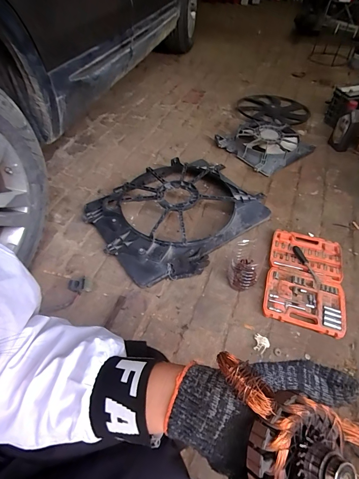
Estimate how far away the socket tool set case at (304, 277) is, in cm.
100.2
